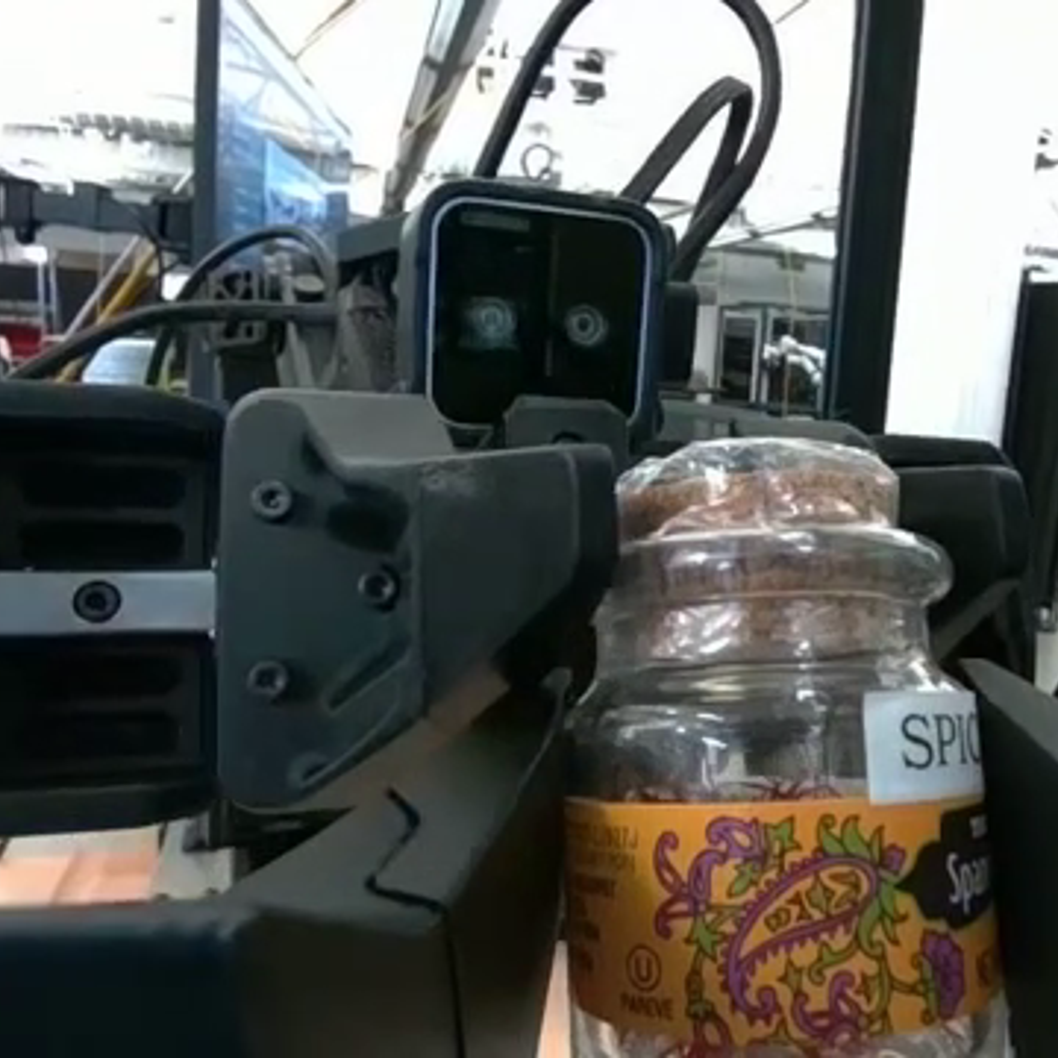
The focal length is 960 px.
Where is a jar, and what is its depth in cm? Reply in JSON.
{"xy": [780, 850], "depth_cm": 7.6}
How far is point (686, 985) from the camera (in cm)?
7.6
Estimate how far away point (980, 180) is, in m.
3.880
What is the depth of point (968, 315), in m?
3.995
